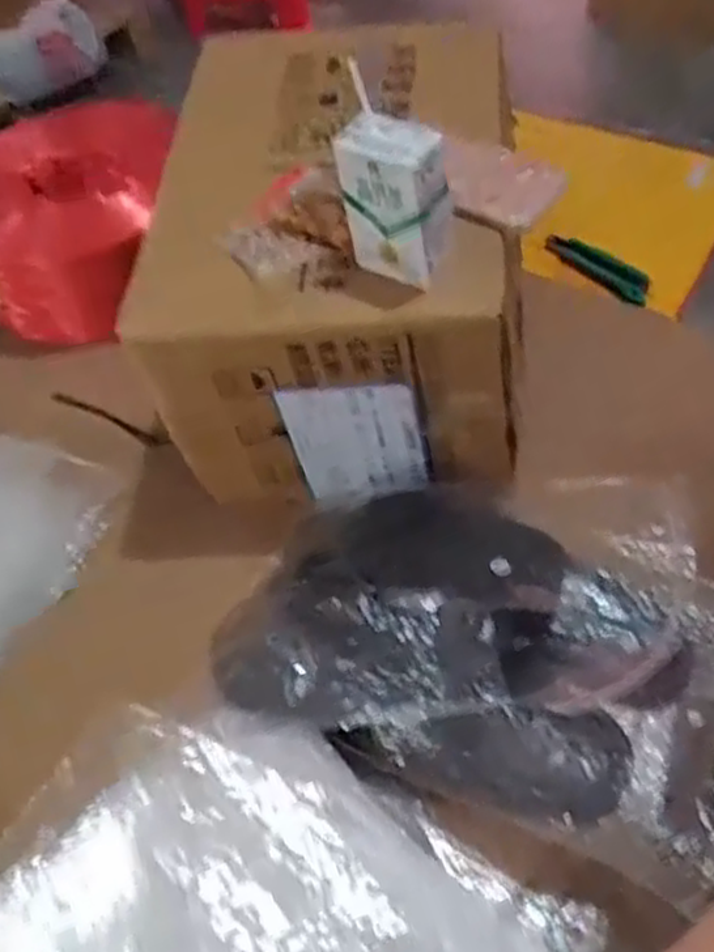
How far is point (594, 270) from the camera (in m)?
0.984
